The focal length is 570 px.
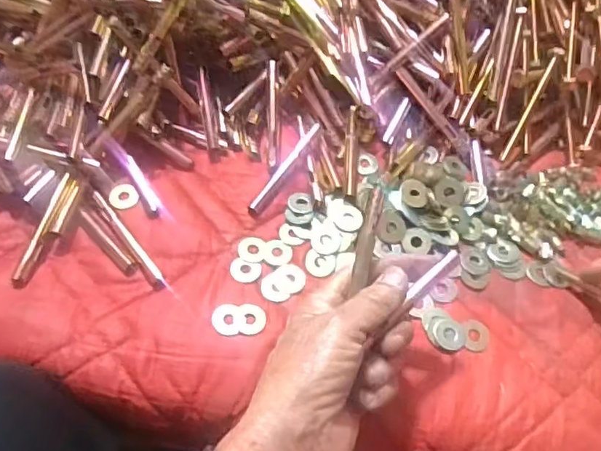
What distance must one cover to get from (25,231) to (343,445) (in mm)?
273

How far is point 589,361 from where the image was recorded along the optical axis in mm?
384

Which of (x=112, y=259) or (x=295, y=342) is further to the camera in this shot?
(x=112, y=259)

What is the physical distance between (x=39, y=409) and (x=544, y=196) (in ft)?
1.273

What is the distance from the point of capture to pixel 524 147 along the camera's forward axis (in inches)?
18.47

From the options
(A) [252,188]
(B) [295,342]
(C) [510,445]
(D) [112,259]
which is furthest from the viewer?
(A) [252,188]

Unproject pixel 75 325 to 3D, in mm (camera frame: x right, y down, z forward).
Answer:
(-147, 66, 374)

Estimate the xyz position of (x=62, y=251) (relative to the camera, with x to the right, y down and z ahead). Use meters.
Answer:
(-0.169, 0.018, 0.405)

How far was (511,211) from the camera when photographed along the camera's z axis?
1.448ft

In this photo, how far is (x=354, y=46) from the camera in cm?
46.9

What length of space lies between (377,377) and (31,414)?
20.2 cm

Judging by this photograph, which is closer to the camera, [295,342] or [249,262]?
[295,342]

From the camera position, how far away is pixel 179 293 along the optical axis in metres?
0.394

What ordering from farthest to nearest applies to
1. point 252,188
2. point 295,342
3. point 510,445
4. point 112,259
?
point 252,188 → point 112,259 → point 510,445 → point 295,342

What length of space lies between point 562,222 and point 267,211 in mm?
229

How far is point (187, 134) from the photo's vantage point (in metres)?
0.464

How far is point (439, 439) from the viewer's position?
35.8cm

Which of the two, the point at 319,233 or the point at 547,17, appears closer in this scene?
the point at 319,233

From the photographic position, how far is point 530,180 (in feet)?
1.510

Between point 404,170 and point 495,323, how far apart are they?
134 millimetres

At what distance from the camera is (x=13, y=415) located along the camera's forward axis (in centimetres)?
32.6

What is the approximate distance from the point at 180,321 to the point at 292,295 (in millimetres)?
79

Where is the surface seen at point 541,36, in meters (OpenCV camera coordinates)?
(0.206, -0.162, 0.485)
